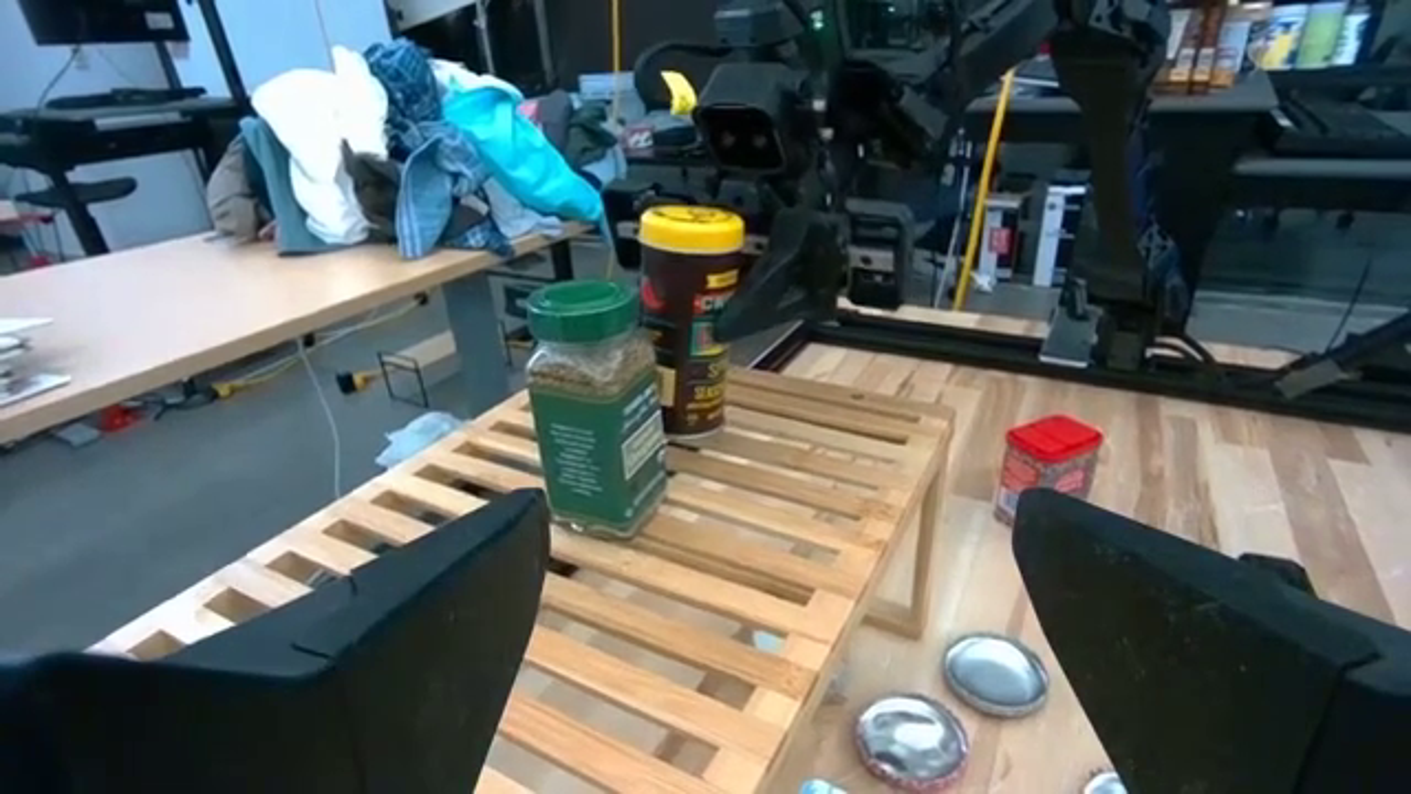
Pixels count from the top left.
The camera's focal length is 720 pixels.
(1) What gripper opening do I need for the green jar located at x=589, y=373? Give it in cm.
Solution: 5.3 cm.
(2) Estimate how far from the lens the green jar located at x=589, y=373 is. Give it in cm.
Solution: 28.2 cm.
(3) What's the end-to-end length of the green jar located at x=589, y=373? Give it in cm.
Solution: 11.0 cm.
